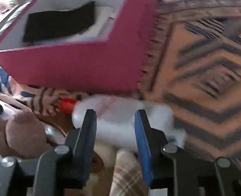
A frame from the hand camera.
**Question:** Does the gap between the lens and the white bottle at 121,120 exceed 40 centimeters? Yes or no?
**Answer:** No

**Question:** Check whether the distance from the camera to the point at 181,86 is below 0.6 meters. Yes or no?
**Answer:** Yes

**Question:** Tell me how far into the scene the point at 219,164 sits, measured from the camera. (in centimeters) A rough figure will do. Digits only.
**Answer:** 7

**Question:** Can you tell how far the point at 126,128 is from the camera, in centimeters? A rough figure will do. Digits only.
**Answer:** 18

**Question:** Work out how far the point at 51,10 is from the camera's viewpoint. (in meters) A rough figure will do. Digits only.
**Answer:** 0.42

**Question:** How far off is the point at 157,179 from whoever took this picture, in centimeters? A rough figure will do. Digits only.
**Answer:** 7

